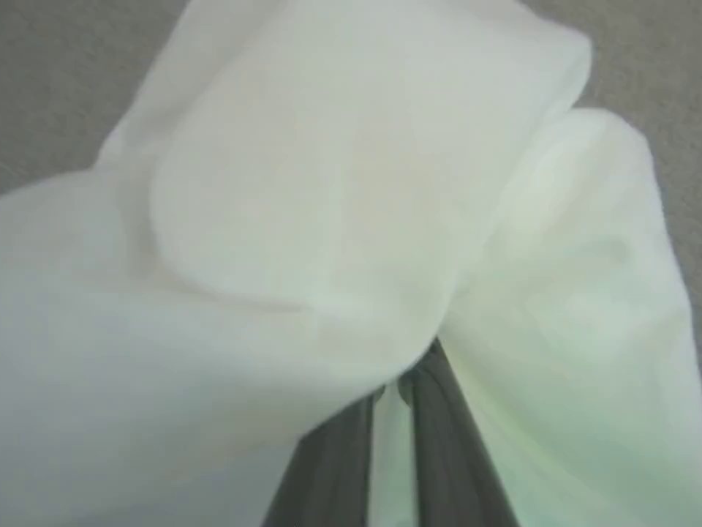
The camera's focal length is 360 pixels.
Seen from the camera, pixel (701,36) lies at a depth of 107mm.
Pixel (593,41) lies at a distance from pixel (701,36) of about 40mm.
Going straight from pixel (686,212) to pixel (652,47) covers 55mm.
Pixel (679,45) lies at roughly 106mm from the camera.
